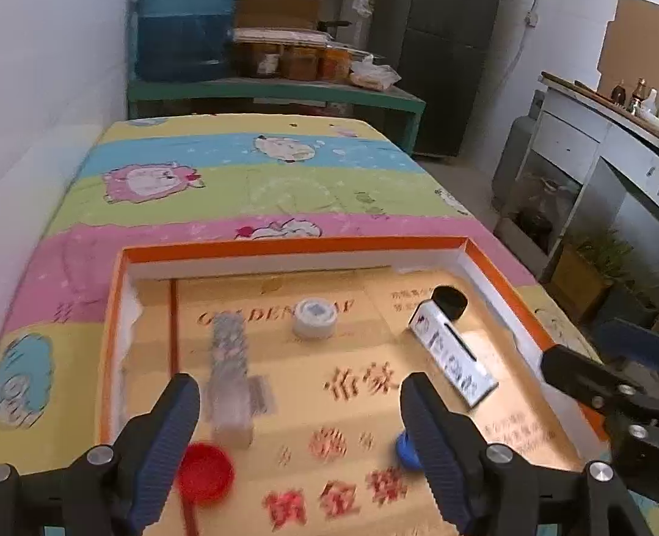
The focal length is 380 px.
depth from camera for pixel x=26, y=299
approx. 22.1 centimeters

Who's farther from the camera here, pixel x=231, y=443 or pixel x=443, y=473?
pixel x=231, y=443

Which is the more faraway one, pixel x=510, y=465 or pixel x=146, y=392?
pixel x=146, y=392

How far off is pixel x=77, y=103 from whoever took this picture?
approx. 39.4 centimeters

